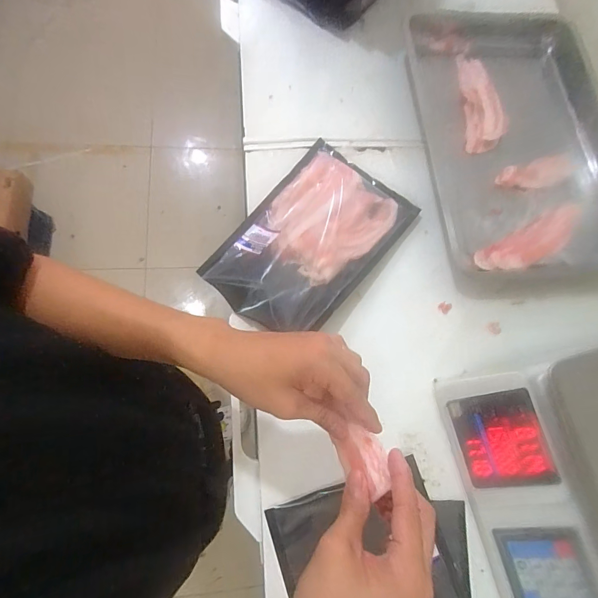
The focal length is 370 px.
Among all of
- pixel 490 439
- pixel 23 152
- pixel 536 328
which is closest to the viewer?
pixel 490 439

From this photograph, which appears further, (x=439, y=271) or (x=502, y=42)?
(x=502, y=42)

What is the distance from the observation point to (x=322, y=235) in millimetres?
540

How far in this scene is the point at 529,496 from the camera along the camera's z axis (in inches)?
17.46

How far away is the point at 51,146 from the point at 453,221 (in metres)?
1.783

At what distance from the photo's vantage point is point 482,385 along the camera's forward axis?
1.563ft

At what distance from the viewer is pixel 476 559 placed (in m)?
0.470

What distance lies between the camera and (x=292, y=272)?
1.796 feet

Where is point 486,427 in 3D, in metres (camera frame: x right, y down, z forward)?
(0.239, 0.164, 0.475)

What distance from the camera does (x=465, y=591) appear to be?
460mm

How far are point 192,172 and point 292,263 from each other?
1434 mm

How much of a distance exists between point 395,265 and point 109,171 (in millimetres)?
1639

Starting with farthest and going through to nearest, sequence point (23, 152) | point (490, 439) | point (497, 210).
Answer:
point (23, 152) > point (497, 210) > point (490, 439)

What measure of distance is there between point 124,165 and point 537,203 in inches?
66.40

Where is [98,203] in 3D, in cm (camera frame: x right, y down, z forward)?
(-97.0, -46.3, 180.6)

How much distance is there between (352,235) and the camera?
1.816 feet

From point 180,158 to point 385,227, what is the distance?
145.5 cm

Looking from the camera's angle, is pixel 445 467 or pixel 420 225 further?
pixel 420 225

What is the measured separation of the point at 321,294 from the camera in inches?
20.91

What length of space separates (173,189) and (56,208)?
54.8 cm

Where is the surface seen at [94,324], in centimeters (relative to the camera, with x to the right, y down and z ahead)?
(-18.1, 2.2, 33.0)

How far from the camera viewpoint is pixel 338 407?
1.072 feet
